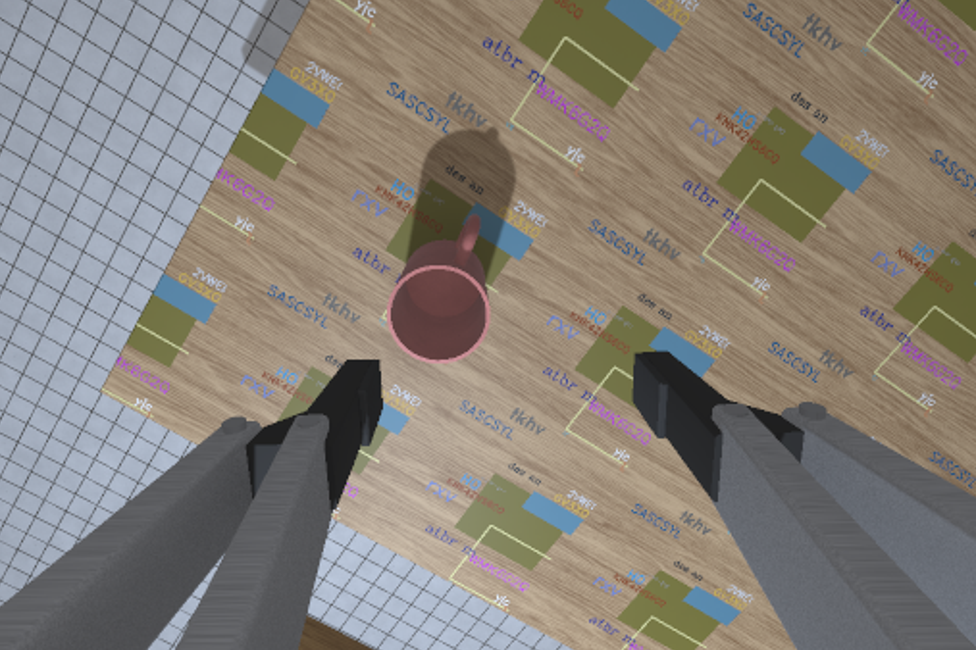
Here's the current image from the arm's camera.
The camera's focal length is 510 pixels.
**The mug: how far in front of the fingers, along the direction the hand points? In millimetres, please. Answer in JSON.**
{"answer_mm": 341}

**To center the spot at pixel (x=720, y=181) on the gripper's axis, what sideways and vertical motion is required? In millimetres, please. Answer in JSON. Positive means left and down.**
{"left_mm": -221, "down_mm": -41}

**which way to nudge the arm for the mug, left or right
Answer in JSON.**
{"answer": "left"}

